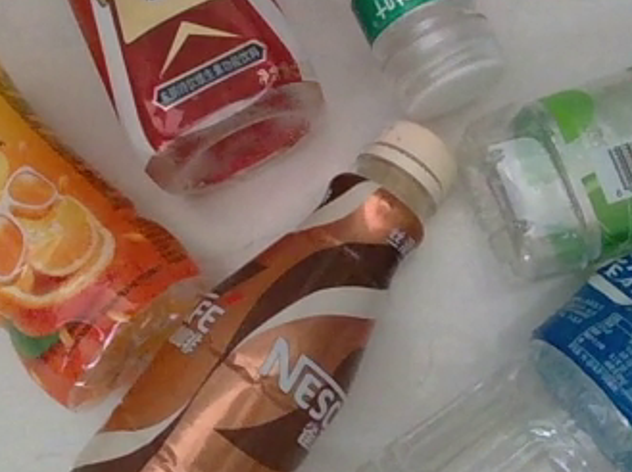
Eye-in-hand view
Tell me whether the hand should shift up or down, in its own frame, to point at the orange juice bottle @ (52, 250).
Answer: Down
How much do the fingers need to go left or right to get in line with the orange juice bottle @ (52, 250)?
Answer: Left: 75 millimeters
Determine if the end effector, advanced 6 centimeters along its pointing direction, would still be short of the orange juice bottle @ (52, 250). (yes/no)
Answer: Yes
